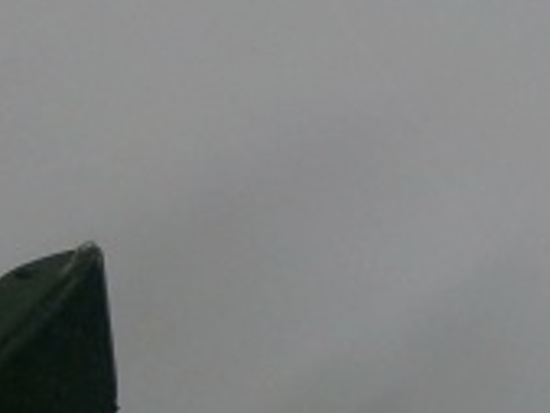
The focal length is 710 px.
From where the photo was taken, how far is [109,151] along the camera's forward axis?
0.695 ft

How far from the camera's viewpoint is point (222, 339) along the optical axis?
16.9cm

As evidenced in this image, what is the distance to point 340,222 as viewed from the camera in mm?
187

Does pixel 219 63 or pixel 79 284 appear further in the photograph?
pixel 219 63

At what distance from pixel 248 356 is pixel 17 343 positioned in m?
0.094

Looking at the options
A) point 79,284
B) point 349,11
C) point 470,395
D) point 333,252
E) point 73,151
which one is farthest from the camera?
point 349,11

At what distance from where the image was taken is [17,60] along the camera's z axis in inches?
9.50

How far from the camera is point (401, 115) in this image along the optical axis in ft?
0.687

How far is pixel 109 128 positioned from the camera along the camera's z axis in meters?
0.218

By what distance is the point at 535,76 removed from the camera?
214 mm

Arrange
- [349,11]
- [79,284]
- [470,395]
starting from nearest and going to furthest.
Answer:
1. [79,284]
2. [470,395]
3. [349,11]

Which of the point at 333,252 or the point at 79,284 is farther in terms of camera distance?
the point at 333,252

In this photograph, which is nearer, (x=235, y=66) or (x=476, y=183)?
(x=476, y=183)

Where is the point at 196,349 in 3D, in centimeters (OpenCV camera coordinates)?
(-1.8, 3.4, 16.8)

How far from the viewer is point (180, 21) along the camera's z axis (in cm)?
24.6

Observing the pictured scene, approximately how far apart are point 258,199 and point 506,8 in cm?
11.3

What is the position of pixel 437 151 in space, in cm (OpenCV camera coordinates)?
(4.7, -1.6, 20.0)

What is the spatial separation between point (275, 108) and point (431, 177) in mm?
53

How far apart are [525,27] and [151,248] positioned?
0.461ft

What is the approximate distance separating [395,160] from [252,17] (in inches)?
3.15

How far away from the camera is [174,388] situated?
163 millimetres

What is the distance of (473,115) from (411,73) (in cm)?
2.6

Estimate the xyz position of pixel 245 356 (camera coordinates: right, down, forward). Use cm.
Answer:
(-0.6, 3.5, 16.6)
